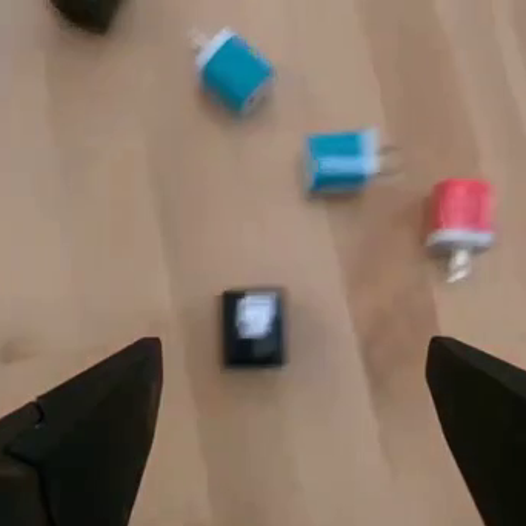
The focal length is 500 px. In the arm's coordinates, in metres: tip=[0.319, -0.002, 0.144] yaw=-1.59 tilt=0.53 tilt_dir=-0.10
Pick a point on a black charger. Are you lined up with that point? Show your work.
Black charger: pixel (256, 326)
Where the gripper would land: (266, 358)
Offset right in the picture ≈ -0.005 m
Offset up in the picture ≈ 0.014 m
Picture right, in the arm's axes = (cos(yaw), sin(yaw)) = (cos(-1.59), sin(-1.59)) = (-0.019, -1.000)
Picture up, in the arm's axes = (-sin(yaw), cos(yaw)) = (1.000, -0.019)
Move = offset right * picture right + offset up * picture up = -0.005 * (-0.019, -1.000) + 0.014 * (1.000, -0.019) = (0.014, 0.005) m
New position = tip + move = (0.319, -0.002) + (0.014, 0.005) = (0.333, 0.003) m
Distance to move = sqrt(0.014^2 + 0.005^2) = 0.015 m
Lined up (within 0.02 m)? 0.015 < 0.02, so yes
